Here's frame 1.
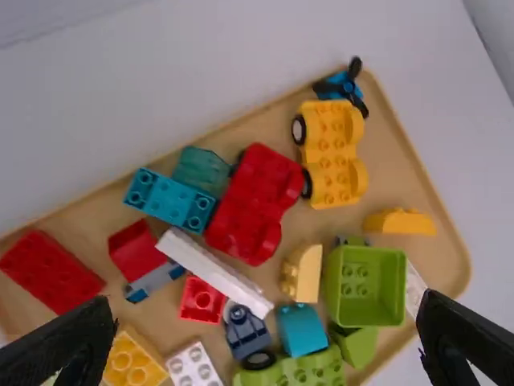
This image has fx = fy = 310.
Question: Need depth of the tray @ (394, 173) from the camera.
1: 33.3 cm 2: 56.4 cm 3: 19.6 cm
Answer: 1

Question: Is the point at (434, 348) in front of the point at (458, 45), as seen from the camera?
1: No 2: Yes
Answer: 2

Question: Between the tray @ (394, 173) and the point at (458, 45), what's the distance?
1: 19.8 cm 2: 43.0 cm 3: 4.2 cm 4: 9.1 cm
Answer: 1

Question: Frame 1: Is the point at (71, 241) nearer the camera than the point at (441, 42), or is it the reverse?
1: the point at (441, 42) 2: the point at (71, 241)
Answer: 2

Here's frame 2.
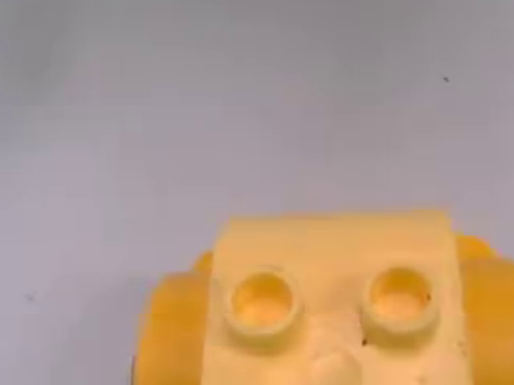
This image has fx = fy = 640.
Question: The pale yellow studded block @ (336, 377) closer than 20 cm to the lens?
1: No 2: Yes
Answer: 2

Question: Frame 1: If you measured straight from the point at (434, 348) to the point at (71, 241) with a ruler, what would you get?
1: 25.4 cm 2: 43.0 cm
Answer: 1

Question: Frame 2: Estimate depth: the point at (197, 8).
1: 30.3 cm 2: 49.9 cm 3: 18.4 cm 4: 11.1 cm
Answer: 3

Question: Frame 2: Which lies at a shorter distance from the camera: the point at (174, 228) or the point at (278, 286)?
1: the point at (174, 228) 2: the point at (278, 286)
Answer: 2

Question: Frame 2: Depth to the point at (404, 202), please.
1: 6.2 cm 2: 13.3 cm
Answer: 2

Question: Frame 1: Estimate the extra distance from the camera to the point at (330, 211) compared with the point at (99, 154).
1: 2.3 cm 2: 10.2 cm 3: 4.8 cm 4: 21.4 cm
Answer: 3

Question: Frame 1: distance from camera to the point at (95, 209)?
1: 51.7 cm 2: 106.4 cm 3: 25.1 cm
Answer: 3

